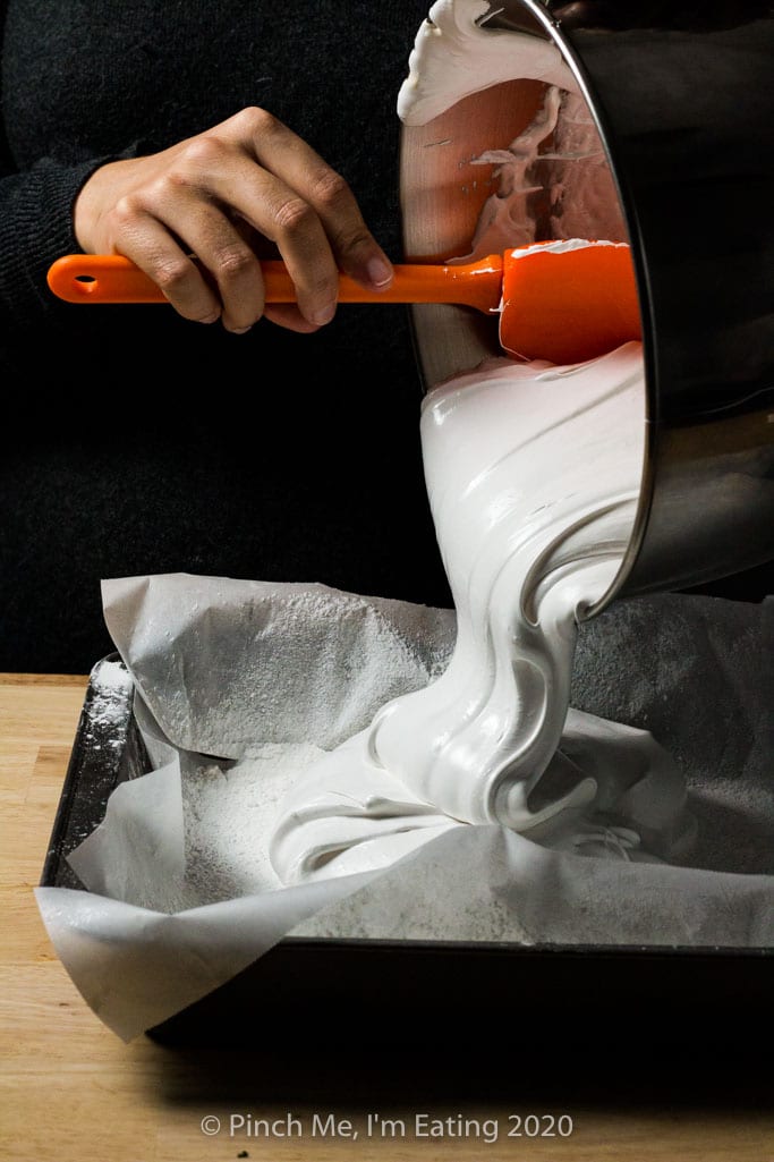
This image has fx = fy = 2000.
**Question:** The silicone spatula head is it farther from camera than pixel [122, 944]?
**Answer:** yes

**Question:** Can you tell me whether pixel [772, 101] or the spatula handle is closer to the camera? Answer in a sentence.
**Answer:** Pixel [772, 101] is closest.

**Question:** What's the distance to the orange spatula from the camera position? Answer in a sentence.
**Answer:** That's 862 millimetres.

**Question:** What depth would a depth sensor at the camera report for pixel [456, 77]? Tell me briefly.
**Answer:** 853 millimetres, roughly.

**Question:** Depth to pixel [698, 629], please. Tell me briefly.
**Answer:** Depth: 1042 millimetres.

